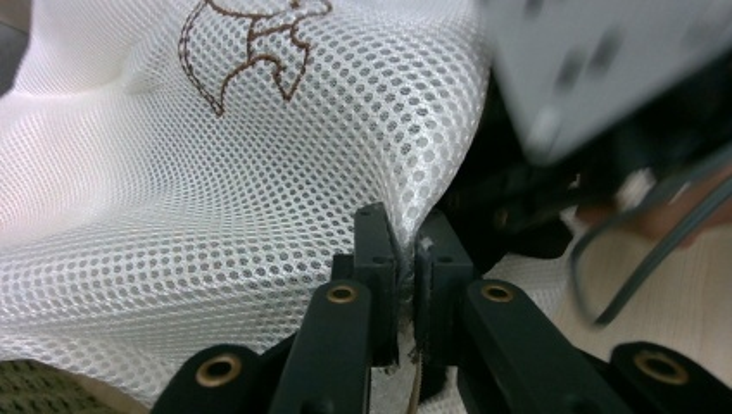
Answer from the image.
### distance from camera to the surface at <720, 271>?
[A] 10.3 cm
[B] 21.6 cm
[B] 21.6 cm

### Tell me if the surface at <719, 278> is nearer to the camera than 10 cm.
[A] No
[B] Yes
[A] No

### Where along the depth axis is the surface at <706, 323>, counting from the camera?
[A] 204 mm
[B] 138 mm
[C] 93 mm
[A] 204 mm

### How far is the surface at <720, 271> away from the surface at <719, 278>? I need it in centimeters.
0.5 cm

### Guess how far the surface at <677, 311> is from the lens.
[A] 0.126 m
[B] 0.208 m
[B] 0.208 m

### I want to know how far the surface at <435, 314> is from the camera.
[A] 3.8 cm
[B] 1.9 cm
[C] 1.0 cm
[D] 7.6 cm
[D] 7.6 cm

